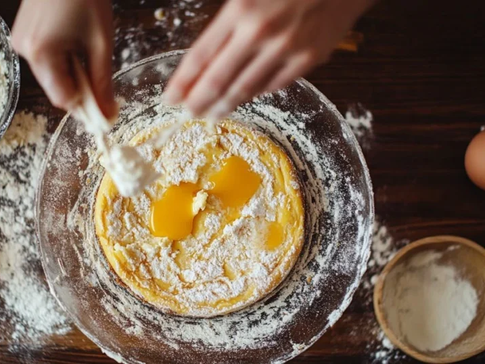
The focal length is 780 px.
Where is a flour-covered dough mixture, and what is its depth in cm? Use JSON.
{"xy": [204, 220], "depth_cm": 50.3}
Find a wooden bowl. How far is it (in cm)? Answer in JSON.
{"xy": [479, 280], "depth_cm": 54.5}
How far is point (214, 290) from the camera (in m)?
0.503
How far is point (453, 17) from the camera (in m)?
0.551
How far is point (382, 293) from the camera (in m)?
0.538
